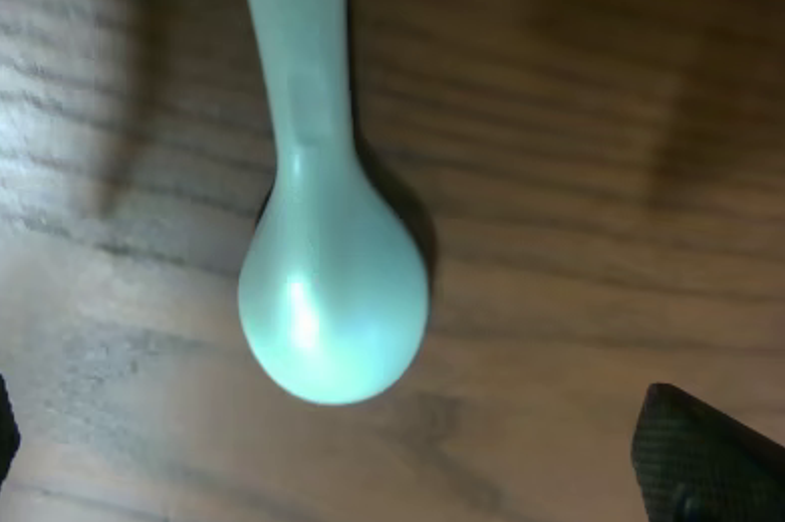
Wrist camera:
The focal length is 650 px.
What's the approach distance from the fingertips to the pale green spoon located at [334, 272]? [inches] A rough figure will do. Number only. 1
